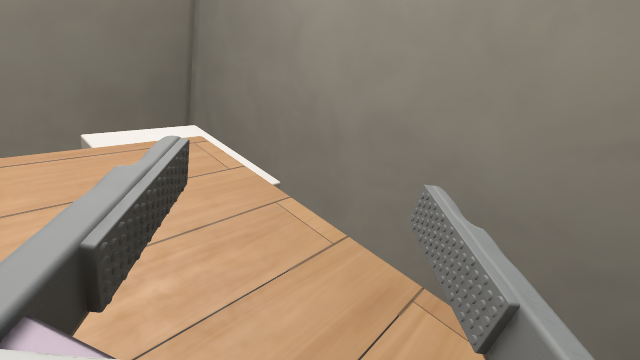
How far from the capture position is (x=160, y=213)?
0.111 meters

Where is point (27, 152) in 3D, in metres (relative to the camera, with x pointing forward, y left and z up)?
(1.746, 1.591, 0.150)

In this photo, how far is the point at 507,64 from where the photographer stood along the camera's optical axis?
1.028 m

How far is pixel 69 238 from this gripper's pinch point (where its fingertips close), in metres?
0.091

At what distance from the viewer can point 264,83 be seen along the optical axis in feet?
5.824

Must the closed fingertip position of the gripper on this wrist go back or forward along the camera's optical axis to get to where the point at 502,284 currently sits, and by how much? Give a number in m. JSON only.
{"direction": "back", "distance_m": 0.051}

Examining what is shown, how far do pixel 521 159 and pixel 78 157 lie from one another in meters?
1.221

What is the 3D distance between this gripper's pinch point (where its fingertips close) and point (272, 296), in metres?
0.343

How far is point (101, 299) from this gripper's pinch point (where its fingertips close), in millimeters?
87

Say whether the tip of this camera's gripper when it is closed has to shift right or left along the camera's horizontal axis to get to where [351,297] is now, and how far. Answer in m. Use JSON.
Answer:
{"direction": "right", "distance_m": 0.052}

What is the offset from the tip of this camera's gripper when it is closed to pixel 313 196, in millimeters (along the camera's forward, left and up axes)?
(1564, 29, -86)

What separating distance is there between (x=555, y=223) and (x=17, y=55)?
7.850 ft

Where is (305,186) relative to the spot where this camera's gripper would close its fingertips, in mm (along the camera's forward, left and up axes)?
(1587, 73, -33)

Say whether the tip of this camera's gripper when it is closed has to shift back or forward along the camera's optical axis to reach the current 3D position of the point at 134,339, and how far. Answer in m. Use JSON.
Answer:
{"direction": "forward", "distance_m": 0.203}

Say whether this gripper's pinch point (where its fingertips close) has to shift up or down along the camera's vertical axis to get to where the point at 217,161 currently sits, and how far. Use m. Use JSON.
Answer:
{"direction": "up", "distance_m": 0.046}

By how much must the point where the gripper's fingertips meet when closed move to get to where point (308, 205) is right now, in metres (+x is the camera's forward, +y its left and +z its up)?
(1.602, 0.057, -0.137)

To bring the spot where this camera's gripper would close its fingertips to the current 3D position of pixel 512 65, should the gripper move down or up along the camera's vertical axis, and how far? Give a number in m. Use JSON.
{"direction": "up", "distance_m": 0.366}

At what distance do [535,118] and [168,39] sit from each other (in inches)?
80.32

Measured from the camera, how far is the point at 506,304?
0.293 feet

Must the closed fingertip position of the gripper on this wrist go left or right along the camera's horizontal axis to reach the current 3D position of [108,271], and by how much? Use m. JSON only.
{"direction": "left", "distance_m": 0.047}
